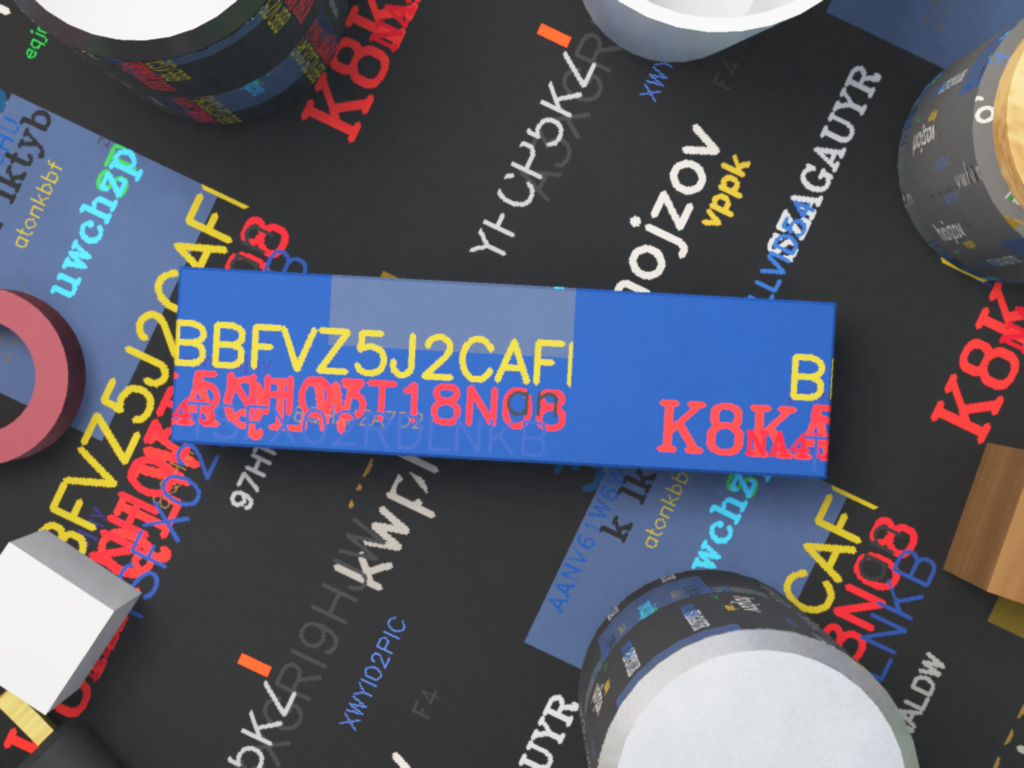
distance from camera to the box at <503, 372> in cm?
43.7

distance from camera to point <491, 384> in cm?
43.7

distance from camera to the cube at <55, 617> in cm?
44.3

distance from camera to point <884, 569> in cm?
47.7

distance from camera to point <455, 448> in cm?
43.7

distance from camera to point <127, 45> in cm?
36.6

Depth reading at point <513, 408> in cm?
43.7

